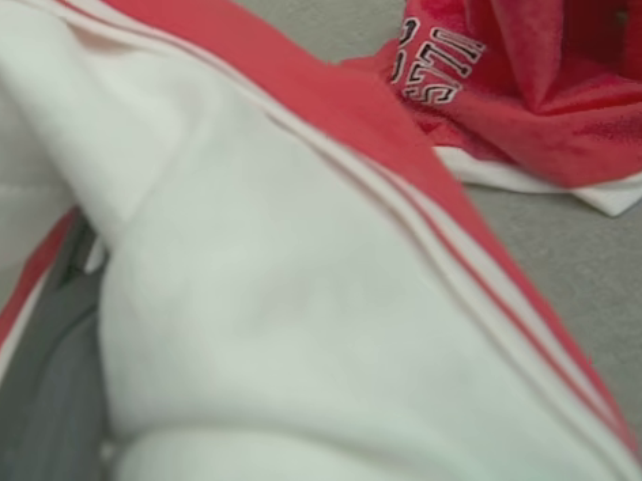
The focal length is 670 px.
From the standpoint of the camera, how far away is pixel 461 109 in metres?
0.291

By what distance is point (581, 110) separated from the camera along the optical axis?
28.3 centimetres

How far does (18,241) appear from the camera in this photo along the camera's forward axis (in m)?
0.091

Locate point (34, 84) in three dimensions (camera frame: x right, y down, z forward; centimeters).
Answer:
(-3.4, -1.8, 7.3)

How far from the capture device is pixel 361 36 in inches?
14.68

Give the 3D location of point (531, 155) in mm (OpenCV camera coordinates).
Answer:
(80, -34, 284)

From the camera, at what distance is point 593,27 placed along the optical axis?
0.284 m

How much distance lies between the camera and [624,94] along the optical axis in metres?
0.279

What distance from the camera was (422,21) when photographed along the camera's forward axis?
12.44 inches

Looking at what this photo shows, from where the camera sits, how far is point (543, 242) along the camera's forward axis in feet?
0.908

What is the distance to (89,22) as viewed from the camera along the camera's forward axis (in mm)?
91

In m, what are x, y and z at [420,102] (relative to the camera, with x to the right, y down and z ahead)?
(0.042, -0.060, 0.303)
